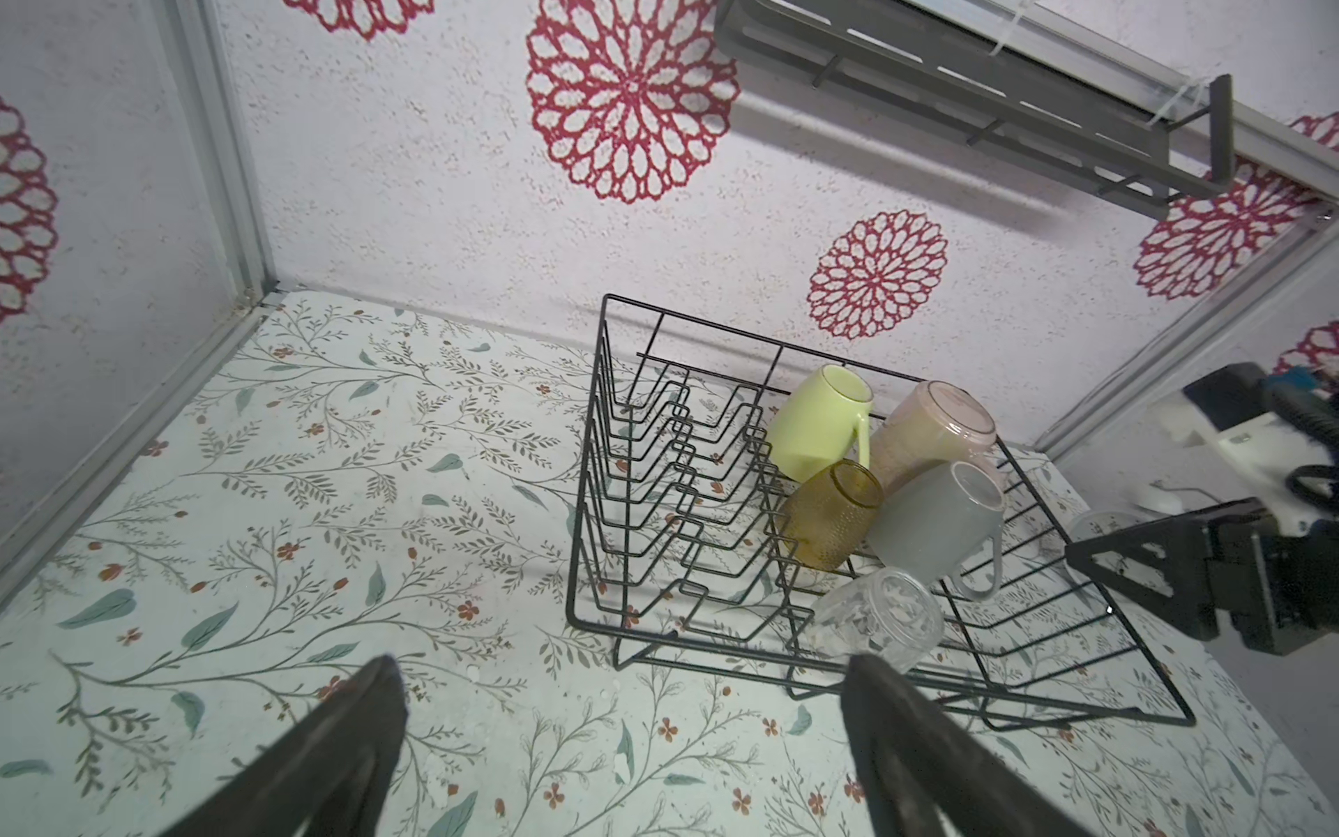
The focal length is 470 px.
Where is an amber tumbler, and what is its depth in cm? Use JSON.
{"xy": [830, 510], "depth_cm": 41.2}
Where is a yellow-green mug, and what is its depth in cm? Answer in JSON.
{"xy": [816, 425], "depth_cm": 47.5}
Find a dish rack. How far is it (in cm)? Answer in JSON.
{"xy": [685, 579], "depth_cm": 41.8}
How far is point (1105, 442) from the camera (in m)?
0.740
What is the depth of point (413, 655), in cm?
32.4
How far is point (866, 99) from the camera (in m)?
0.385
